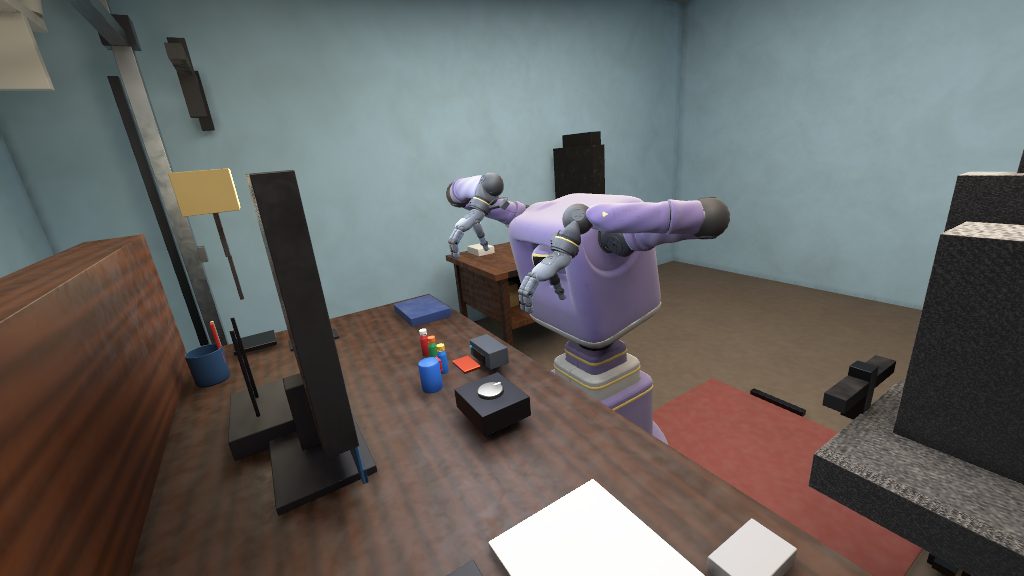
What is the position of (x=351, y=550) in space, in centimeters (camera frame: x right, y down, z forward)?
(-25.9, 42.4, 67.4)

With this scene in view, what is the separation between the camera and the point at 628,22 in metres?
3.780

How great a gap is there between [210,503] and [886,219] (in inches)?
167.05

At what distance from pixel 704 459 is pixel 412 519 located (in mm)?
1561

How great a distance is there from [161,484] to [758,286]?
13.947 feet

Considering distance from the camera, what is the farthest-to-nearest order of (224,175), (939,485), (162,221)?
(162,221) > (224,175) > (939,485)

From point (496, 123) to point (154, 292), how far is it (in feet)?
8.647

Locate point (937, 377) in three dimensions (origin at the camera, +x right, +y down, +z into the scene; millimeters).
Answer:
(994, 209, 976)

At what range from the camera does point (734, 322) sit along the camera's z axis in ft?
10.383

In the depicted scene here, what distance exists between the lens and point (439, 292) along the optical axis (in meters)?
3.380

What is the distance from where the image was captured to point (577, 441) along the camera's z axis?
87.8 centimetres

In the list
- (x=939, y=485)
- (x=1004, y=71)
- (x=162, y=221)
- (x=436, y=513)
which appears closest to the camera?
(x=436, y=513)

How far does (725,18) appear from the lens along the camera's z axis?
3.786 meters

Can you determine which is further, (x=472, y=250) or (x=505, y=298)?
(x=472, y=250)

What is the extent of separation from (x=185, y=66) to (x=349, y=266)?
1530 millimetres

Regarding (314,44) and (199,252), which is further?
(314,44)

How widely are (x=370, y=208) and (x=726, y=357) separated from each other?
8.518 ft

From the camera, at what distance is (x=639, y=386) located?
5.222 feet

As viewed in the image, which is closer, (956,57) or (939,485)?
(939,485)

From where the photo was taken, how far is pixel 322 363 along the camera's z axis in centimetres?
59.7

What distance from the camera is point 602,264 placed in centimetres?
128.8

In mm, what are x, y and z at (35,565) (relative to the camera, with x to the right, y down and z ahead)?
(-535, 312, 469)

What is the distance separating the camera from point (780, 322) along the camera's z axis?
310.0cm
